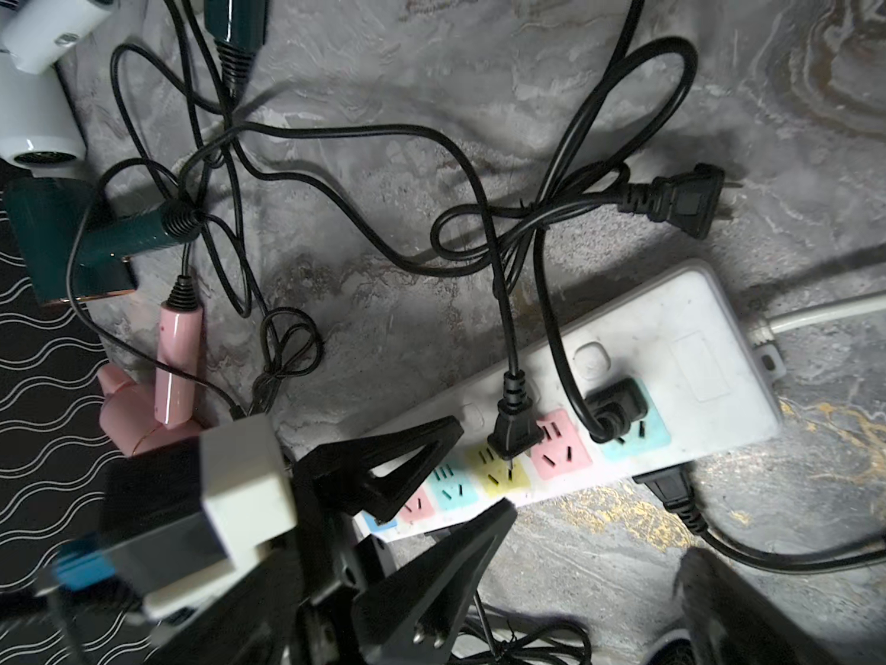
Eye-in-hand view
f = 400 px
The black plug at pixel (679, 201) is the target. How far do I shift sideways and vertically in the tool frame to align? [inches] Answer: The gripper should go 3.0 in to the right and 2.6 in up.
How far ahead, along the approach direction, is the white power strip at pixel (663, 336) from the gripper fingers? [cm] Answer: 9.9 cm along the approach axis.
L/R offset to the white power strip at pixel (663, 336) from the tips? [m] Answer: Roughly 0.074 m to the right.
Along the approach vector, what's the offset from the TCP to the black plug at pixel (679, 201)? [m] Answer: About 0.110 m along the axis.
